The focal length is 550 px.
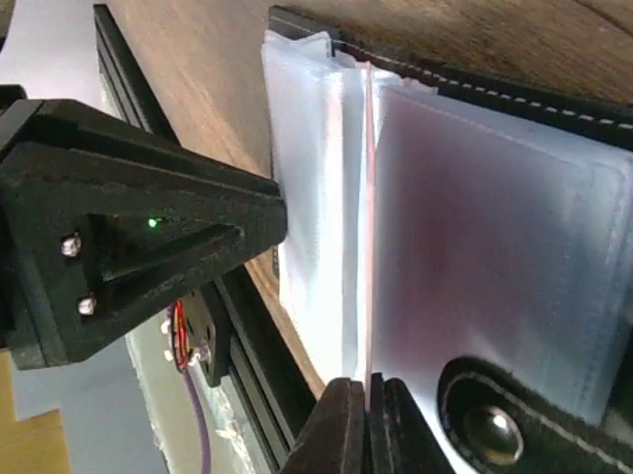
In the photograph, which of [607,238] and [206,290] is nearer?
[607,238]

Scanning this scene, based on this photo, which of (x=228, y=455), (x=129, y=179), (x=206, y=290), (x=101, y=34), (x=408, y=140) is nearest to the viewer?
(x=408, y=140)

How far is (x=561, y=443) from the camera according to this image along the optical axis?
2.83 inches

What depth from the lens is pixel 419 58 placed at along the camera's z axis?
0.118m

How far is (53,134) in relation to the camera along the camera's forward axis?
16.9 centimetres

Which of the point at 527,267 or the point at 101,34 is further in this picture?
the point at 101,34

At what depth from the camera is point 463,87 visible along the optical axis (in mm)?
102

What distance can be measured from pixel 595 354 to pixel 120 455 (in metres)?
3.573

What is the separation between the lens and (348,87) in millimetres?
124

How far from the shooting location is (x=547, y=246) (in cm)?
8.5

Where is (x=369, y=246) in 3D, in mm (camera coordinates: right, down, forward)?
(13, 2, 129)

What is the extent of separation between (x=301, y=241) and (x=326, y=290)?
0.019 meters

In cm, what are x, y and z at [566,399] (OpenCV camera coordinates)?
(4.1, 2.7, 8.8)

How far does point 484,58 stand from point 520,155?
0.030 metres

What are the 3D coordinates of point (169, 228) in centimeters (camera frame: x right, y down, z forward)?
(-5.1, -0.3, 19.6)

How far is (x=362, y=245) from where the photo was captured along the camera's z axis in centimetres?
13.9

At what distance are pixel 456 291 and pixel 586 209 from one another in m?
0.037

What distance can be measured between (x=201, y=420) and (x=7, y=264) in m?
0.291

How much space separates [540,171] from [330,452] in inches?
2.03

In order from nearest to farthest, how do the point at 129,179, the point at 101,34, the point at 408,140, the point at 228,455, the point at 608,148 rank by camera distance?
the point at 608,148
the point at 408,140
the point at 129,179
the point at 228,455
the point at 101,34

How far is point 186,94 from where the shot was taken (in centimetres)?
30.5

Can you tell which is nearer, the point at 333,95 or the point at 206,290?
the point at 333,95

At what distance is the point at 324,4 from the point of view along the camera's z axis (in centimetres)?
15.5
